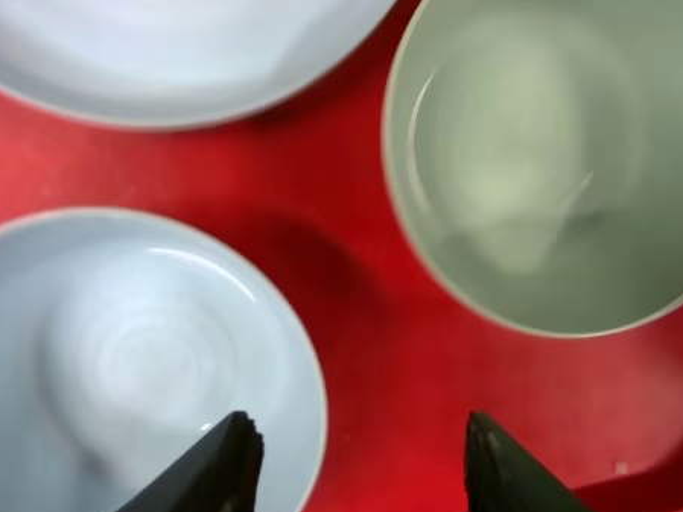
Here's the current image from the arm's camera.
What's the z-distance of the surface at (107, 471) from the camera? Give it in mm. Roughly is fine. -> I'd say 182 millimetres.
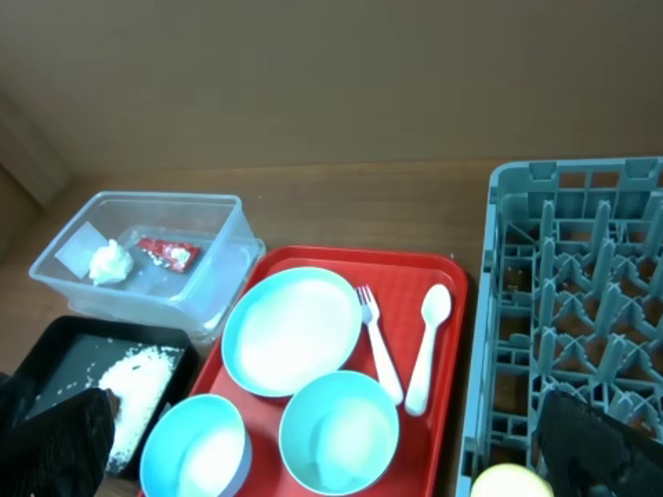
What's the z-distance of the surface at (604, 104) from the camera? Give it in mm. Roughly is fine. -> I'd say 572 millimetres.
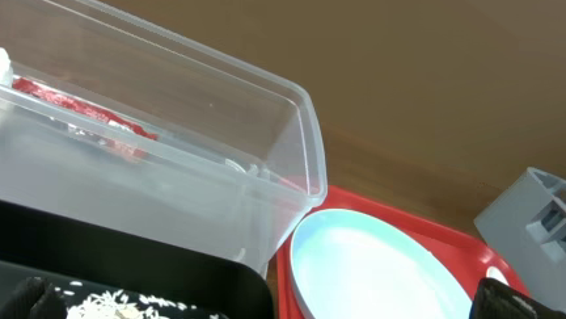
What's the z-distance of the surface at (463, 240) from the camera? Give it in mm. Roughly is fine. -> I'd say 509 millimetres.
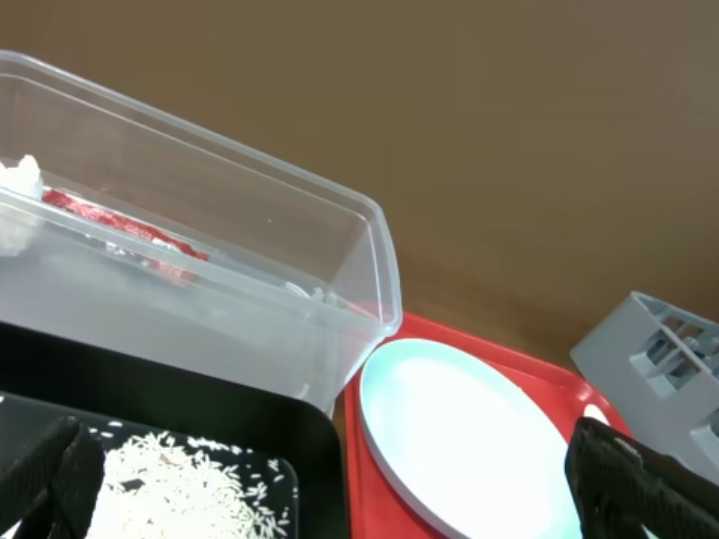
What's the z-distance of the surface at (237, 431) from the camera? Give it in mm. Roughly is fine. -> I'd say 278 millimetres.
